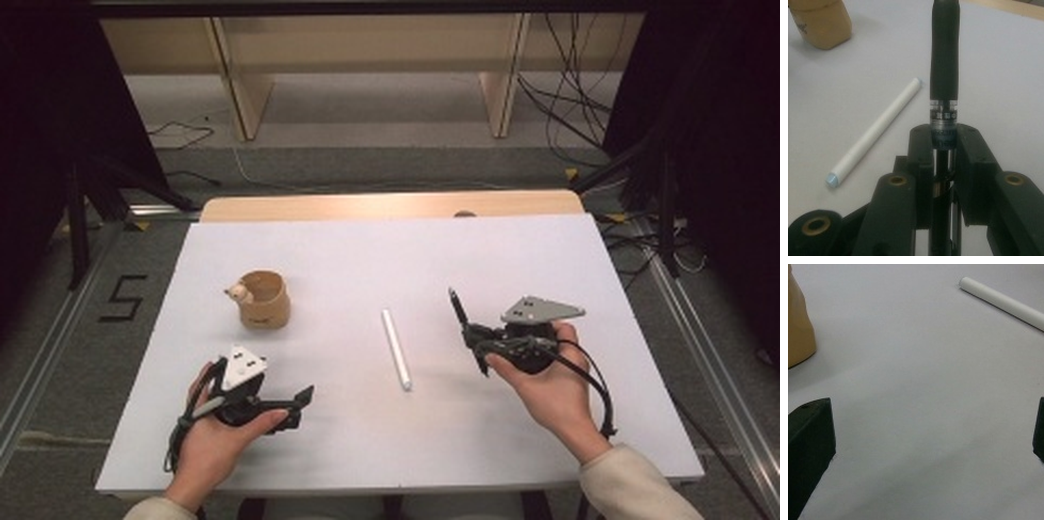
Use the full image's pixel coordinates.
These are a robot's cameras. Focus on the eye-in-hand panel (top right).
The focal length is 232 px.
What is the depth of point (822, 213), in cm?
5.8
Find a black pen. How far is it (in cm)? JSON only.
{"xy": [944, 59], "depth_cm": 8.0}
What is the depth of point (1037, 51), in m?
0.287
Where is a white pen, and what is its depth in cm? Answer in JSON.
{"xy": [873, 130], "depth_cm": 21.8}
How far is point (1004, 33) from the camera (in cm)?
32.0
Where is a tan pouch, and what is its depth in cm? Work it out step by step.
Location: (821, 17)
Edges: (797, 24), (851, 24)
Size in pixels = 851 − 797 = 54 px
Real size ≈ 7.3 cm
Depth = focal length × real size / size in pixels = 232 × 7.3 / 54 = 31.4 cm
